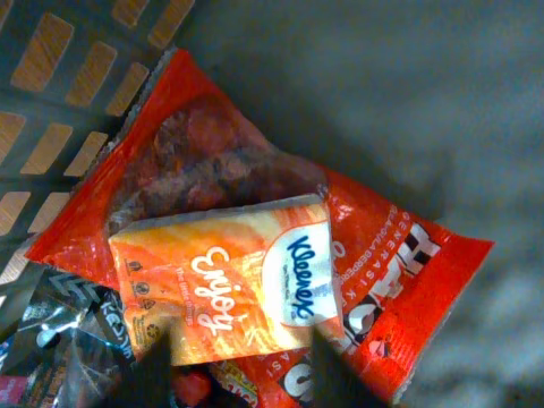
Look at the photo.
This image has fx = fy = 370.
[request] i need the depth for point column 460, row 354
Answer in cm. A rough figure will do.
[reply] 17 cm
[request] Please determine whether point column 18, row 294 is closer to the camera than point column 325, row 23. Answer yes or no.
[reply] No
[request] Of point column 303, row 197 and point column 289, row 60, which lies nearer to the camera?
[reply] Point column 303, row 197
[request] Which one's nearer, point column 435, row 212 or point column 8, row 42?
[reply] Point column 8, row 42
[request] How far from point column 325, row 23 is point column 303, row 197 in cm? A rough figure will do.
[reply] 9 cm
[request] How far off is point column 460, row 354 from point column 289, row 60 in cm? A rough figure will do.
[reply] 15 cm
